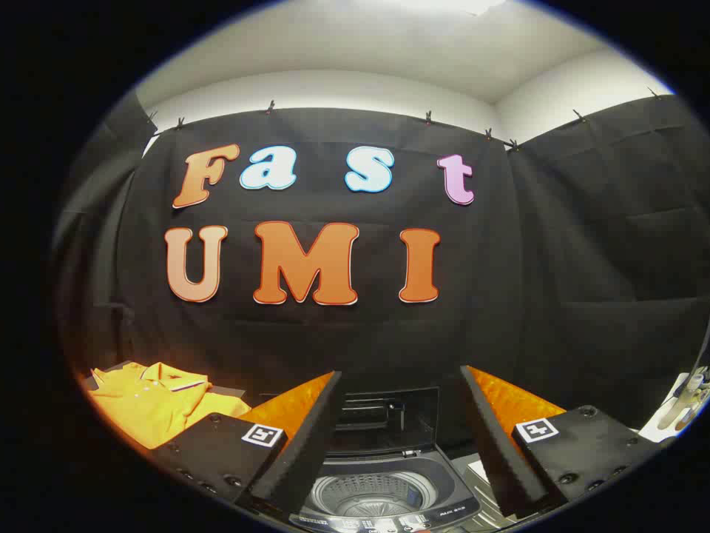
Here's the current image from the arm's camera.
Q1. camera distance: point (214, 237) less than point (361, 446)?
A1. No

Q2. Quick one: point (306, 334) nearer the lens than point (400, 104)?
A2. Yes

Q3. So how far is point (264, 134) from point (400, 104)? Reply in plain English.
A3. Somewhere around 0.795 m.

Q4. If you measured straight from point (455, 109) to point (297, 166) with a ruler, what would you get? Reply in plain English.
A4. Around 1.152 m, point to point.

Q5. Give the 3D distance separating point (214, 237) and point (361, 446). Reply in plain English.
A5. They're about 0.920 m apart.

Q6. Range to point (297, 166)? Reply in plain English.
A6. 0.873 m.

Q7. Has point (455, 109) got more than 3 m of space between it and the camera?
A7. No

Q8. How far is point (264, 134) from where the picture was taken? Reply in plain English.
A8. The camera is 0.862 m from point (264, 134).

